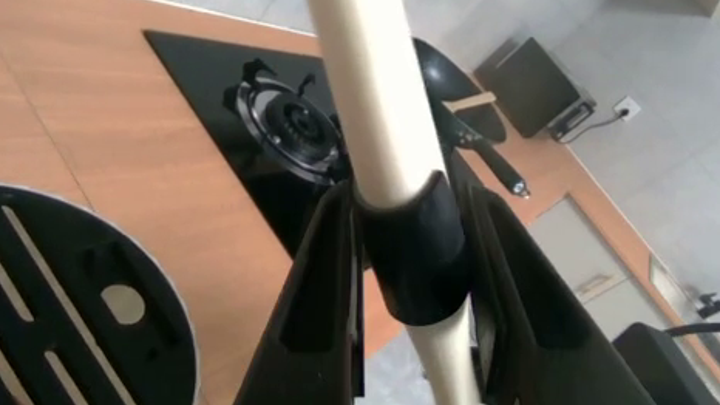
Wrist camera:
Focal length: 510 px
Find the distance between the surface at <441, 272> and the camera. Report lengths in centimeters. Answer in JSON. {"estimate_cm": 9.2}
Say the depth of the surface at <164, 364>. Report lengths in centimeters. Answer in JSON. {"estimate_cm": 20.9}
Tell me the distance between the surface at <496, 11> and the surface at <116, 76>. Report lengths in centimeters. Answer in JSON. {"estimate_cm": 107.0}
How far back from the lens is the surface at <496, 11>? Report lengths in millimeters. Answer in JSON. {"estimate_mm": 1351}
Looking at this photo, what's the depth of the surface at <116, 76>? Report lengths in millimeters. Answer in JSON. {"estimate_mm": 573}
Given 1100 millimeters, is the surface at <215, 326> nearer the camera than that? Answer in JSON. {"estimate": true}
